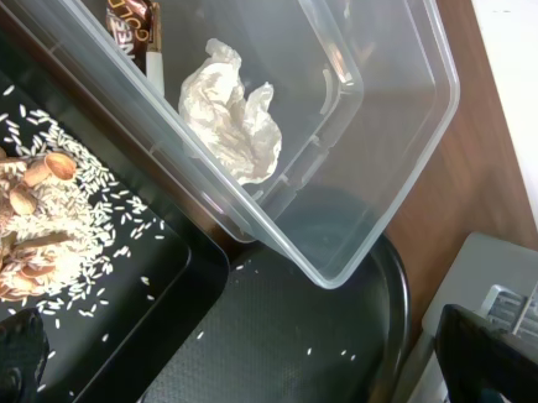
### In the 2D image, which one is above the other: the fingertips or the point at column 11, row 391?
The fingertips.

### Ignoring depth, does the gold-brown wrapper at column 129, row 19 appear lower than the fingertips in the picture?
No.

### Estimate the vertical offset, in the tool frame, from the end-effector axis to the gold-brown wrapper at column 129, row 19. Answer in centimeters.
Up by 5.8cm.

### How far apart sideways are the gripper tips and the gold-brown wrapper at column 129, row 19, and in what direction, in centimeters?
Left by 6.2cm.

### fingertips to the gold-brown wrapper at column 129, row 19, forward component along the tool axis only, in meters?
0.163m.

